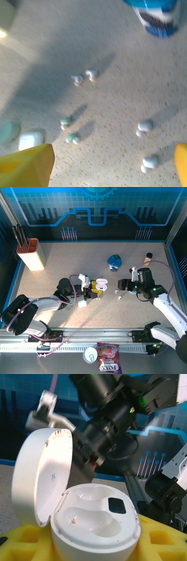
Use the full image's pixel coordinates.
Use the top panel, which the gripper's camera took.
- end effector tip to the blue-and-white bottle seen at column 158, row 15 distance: 0.195 m
